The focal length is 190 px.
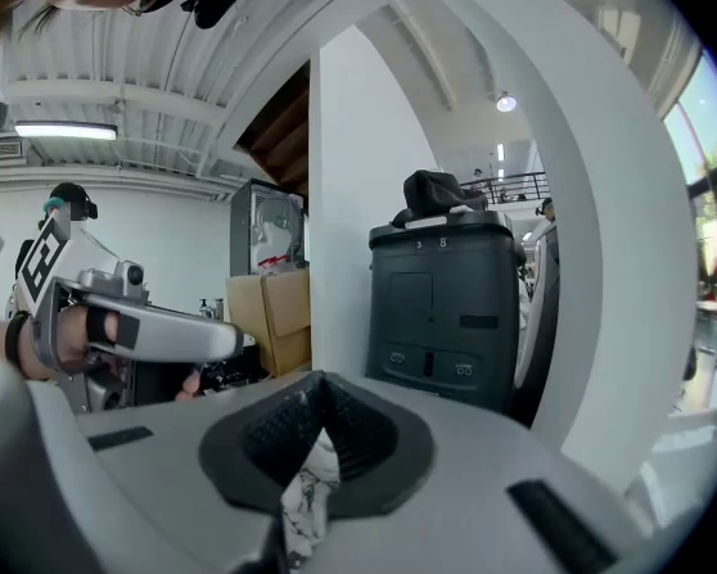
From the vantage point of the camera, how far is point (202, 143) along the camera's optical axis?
59.49 inches

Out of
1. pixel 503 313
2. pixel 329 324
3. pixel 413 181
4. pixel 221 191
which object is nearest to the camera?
pixel 503 313

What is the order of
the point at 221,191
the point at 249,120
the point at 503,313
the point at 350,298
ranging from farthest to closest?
the point at 221,191 > the point at 249,120 > the point at 350,298 > the point at 503,313

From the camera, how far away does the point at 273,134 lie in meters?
1.53

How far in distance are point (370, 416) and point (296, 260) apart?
67.50 inches

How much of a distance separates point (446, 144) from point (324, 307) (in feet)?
19.22

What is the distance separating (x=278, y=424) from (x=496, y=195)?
666.6 centimetres

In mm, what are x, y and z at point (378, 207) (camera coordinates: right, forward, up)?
(131, 1154, 491)

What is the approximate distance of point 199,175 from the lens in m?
1.75

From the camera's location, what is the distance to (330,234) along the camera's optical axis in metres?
0.83

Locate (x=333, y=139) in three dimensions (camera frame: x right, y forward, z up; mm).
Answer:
(-106, 820, 739)

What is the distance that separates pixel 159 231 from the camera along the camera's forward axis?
1.81 meters

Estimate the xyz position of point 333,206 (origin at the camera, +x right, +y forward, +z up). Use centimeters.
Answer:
(-10.8, 83.3, 36.8)

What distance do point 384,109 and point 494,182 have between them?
16.826ft

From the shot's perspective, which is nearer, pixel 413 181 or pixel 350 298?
pixel 413 181

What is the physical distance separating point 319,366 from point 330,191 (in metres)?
0.80

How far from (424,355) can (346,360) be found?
16.94 inches

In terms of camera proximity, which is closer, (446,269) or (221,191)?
(446,269)

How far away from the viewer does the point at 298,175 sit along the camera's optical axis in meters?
1.99

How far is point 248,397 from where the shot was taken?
0.226 feet

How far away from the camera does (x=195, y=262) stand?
88.65 inches

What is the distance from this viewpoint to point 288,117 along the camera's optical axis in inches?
53.15

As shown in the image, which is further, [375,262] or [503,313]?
[375,262]
